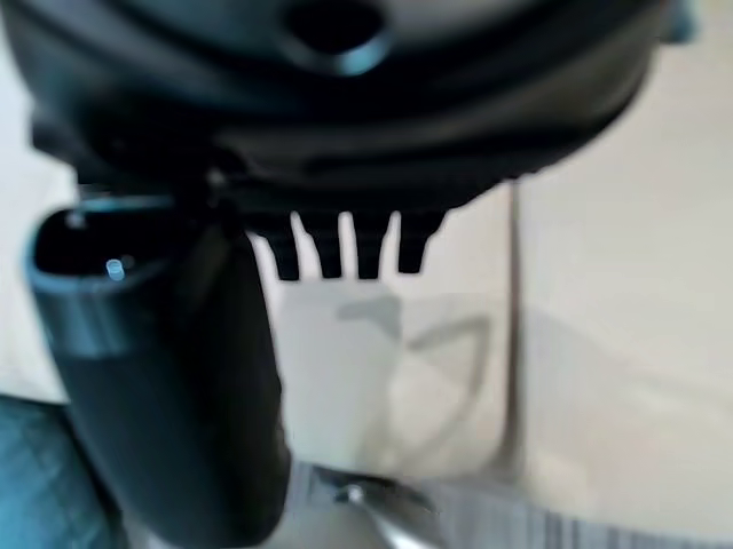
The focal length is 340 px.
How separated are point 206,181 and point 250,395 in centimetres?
4.4

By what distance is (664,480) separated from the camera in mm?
163

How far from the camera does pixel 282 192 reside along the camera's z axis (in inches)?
2.75

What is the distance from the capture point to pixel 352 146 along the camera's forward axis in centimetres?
5.6

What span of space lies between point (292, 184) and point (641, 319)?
205mm

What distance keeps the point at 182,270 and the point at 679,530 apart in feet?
0.793

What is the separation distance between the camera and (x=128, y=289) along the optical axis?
0.051 m

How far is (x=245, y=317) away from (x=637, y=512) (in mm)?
212

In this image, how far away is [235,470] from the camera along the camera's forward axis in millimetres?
72

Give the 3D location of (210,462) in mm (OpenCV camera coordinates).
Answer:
(-30, 35, 68)

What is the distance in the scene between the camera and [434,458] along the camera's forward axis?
197mm

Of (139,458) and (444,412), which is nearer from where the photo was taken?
(139,458)

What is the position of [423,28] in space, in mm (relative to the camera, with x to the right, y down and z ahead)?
(7, -33, 44)

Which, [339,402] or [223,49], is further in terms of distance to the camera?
[339,402]

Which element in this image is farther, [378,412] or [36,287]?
[378,412]

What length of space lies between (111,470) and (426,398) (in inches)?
6.47

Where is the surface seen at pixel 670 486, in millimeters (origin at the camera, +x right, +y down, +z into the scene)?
(146, 96, 162)

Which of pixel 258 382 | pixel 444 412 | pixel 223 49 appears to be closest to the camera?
pixel 223 49

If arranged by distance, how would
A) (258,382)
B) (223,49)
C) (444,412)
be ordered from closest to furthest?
(223,49) < (258,382) < (444,412)

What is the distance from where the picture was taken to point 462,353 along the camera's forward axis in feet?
0.667

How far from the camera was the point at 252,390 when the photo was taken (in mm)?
74

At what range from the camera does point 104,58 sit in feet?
0.144
